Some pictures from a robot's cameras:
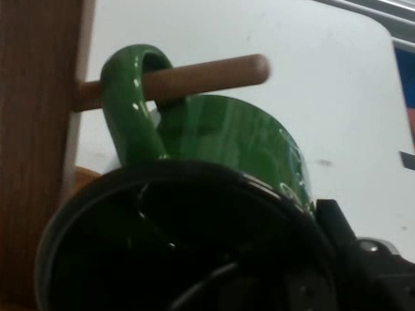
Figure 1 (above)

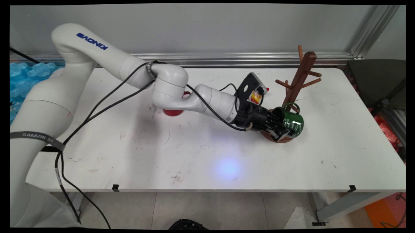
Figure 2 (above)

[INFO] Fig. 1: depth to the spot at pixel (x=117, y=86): 15.6 centimeters
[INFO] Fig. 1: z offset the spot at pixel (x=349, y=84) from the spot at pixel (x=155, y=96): 31.3 centimeters
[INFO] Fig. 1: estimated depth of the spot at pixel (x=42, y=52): 15.9 centimeters
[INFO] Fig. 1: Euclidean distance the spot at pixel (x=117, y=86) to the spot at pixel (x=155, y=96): 1.7 centimeters
